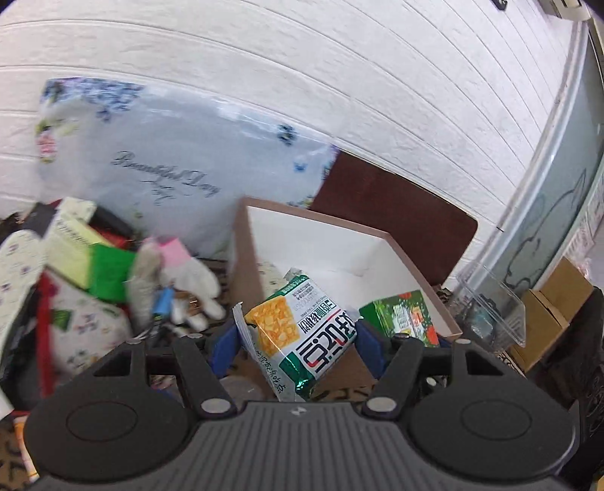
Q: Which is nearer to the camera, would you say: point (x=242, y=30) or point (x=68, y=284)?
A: Closer: point (x=68, y=284)
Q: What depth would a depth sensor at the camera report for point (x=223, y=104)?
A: Estimated at 33.7 centimeters.
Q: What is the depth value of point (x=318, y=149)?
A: 41.2 centimeters.
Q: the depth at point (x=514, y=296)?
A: It's roughly 64.5 centimeters from the lens.
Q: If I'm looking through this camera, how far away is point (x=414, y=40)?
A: 35.6 centimeters.
